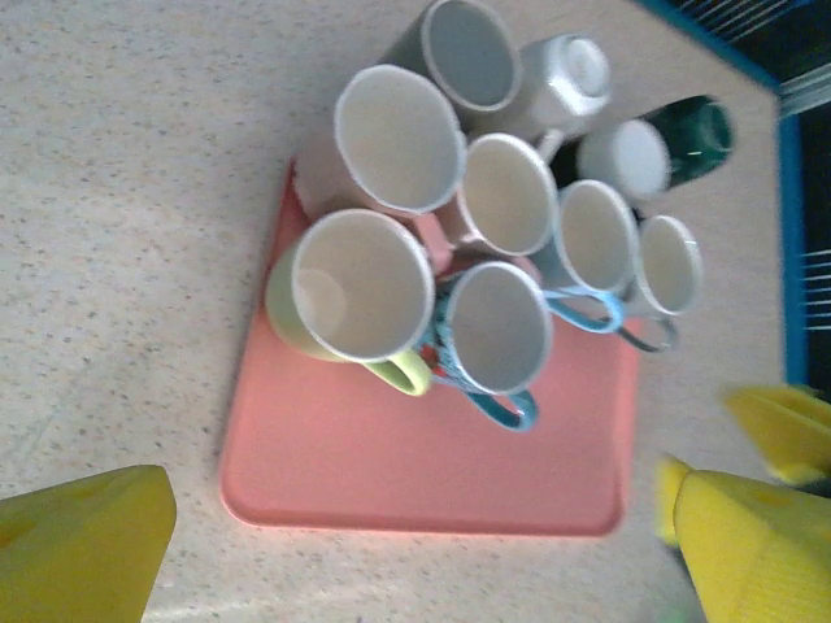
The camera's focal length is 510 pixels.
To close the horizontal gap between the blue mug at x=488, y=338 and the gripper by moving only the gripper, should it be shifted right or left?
right
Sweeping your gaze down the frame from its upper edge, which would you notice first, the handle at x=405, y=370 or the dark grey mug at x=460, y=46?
the dark grey mug
